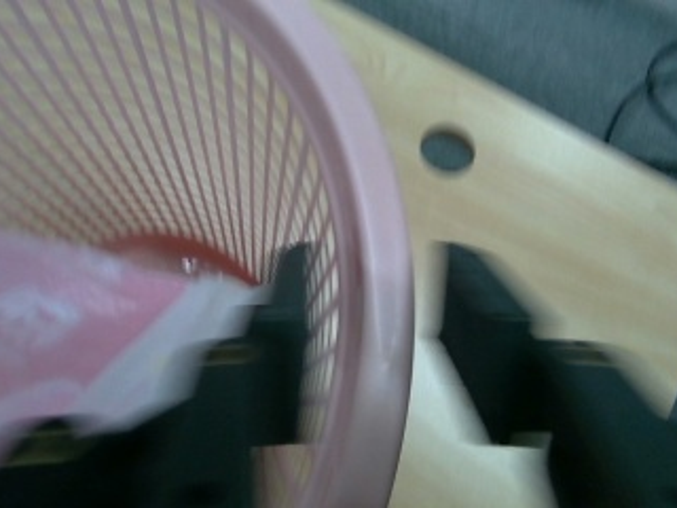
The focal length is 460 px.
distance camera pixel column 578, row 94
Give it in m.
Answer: Close to 1.202 m.
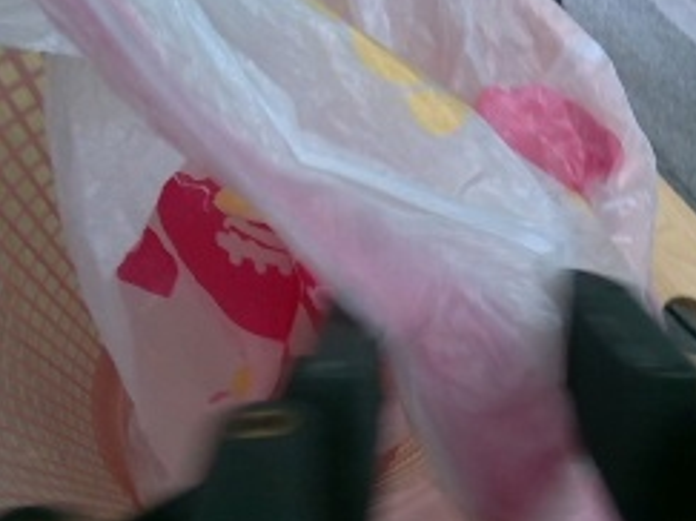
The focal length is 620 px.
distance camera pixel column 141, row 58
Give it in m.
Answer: Close to 0.098 m.
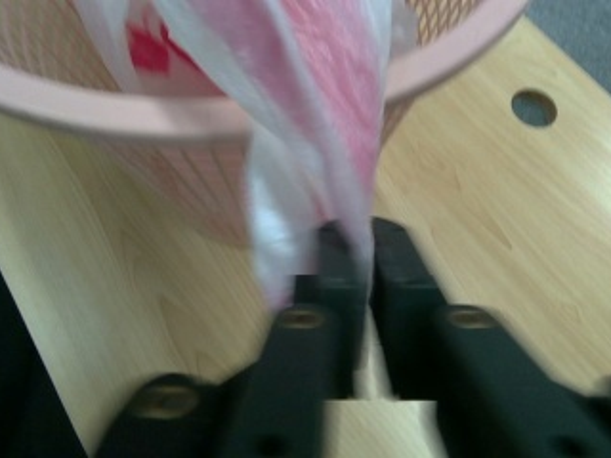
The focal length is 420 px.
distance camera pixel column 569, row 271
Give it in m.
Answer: Close to 0.367 m.
